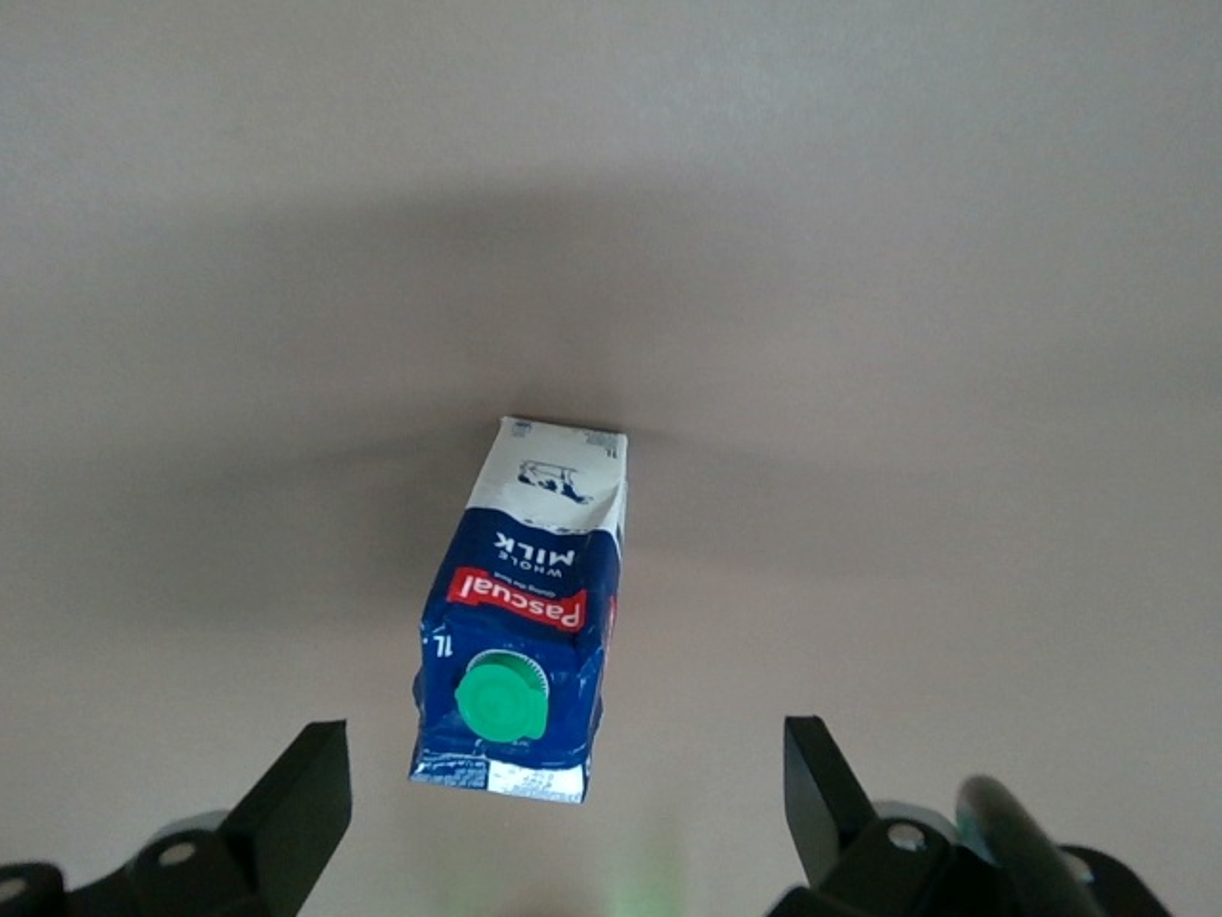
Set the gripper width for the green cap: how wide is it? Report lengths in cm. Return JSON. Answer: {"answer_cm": 3.4}
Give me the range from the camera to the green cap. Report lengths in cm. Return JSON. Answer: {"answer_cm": 26.5}
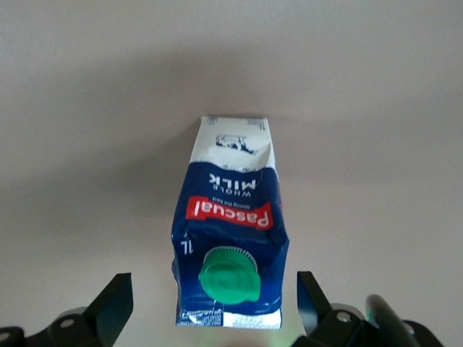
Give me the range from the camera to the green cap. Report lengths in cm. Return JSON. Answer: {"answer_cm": 15.3}
